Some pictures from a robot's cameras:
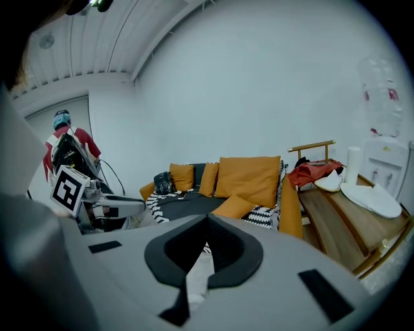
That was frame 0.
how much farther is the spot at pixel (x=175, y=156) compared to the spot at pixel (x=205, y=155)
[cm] 33.0
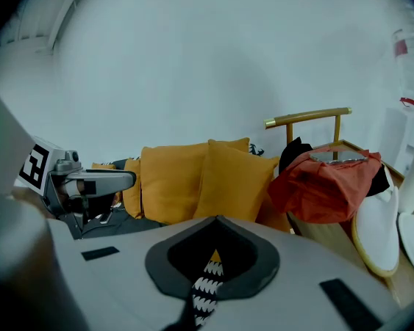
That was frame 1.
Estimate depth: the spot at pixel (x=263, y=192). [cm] 23.2
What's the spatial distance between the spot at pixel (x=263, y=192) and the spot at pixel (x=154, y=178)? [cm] 41.3
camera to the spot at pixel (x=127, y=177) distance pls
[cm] 14.8
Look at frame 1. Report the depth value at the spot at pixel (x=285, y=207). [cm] 21.5
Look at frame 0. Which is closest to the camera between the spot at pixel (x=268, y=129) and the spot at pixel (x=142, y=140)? spot at pixel (x=268, y=129)
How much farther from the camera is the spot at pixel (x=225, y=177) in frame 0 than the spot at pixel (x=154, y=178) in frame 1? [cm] 38.3
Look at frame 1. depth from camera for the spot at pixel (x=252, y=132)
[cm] 40.7
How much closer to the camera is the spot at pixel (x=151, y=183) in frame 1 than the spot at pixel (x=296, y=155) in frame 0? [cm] 15.6
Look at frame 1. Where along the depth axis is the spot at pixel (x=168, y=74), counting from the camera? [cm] 37.6
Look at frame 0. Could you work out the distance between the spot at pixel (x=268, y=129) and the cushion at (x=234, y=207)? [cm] 65.1
